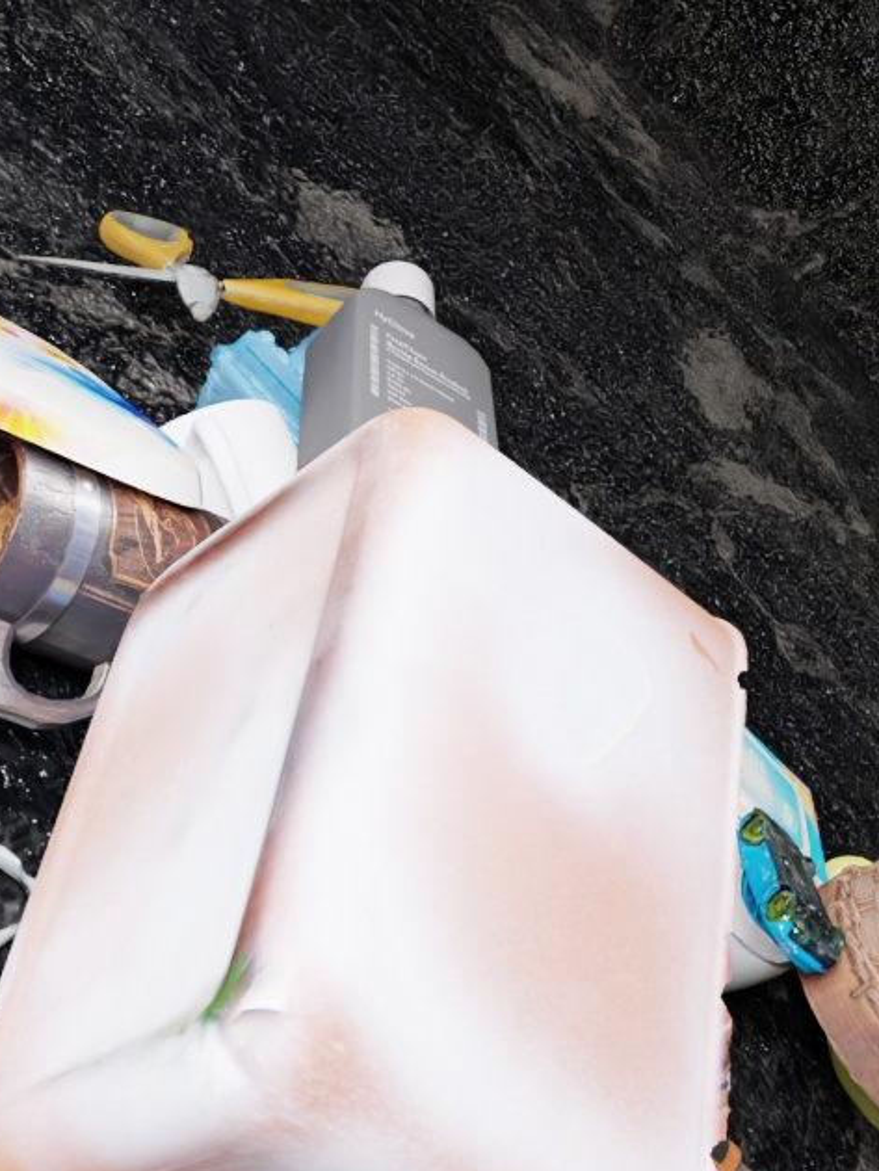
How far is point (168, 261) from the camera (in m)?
0.846
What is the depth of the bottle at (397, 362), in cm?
77.8
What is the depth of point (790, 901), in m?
0.852
